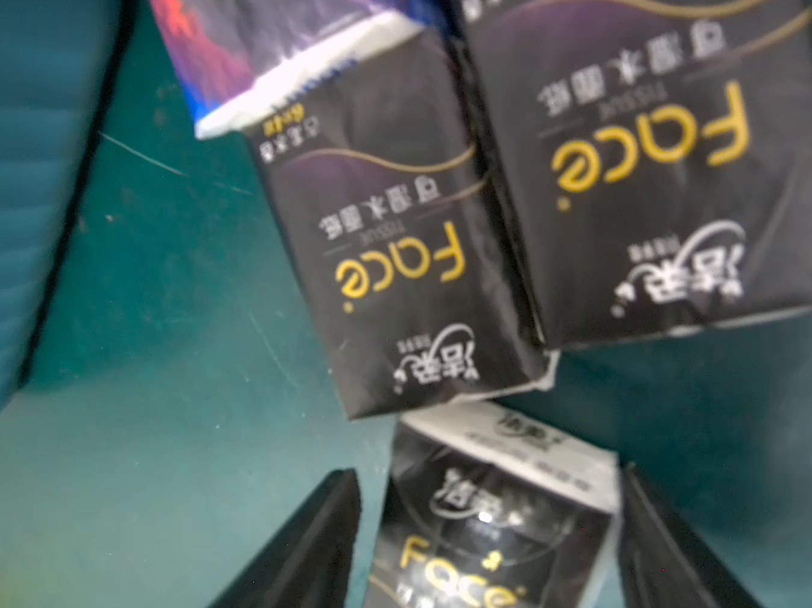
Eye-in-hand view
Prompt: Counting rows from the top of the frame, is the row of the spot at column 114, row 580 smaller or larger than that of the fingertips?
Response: larger

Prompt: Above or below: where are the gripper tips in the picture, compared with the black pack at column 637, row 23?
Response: below

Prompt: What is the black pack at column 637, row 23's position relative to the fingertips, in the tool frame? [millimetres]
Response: 24 mm right, then 92 mm up, then 4 mm forward

